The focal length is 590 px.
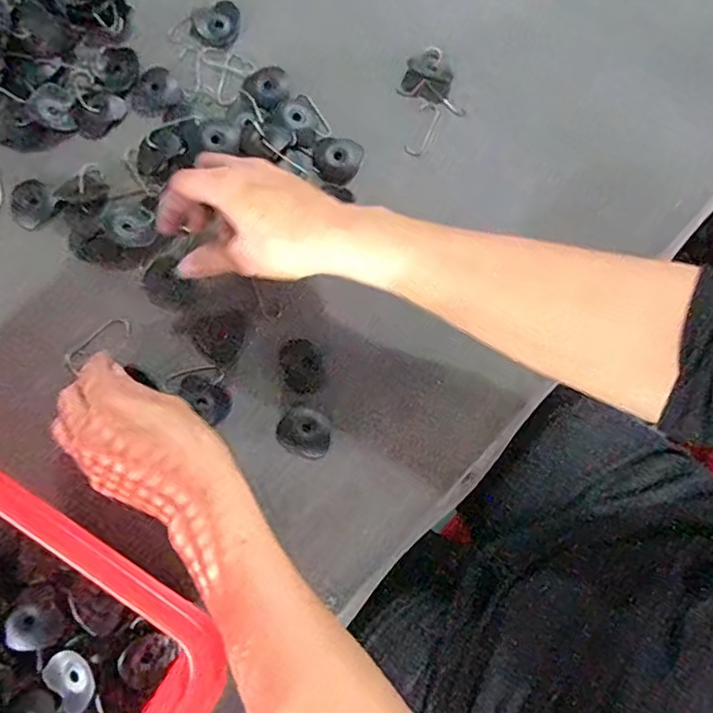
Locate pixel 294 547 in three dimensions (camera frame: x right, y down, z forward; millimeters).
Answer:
(-40, 125, 381)

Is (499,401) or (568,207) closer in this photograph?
(499,401)

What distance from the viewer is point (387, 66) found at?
46.1cm

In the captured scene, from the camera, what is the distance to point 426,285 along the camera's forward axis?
0.32 metres

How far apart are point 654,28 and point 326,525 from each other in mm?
477

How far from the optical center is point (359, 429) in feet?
1.32

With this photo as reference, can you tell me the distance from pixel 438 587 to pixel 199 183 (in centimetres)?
32.3

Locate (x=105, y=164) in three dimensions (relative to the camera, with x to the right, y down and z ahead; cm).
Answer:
(-18.3, -13.8, 43.3)

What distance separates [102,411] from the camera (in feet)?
1.05

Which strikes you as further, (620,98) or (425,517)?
(620,98)

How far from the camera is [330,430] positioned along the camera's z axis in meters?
0.40

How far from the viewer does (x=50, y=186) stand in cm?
42.6

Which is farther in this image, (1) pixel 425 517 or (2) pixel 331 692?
(1) pixel 425 517

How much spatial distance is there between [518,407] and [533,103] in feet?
0.79

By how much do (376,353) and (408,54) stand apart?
0.23 metres

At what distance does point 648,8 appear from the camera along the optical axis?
50.0cm

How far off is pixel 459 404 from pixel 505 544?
0.12 metres

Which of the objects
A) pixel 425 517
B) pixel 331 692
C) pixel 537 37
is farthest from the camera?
pixel 537 37

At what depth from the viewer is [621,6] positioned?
496 mm

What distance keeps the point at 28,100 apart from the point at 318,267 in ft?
0.90

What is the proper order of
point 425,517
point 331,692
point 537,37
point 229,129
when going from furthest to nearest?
point 537,37, point 229,129, point 425,517, point 331,692

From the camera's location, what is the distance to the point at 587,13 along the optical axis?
0.49 m

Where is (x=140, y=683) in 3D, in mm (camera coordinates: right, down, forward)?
(-124, 188, 331)
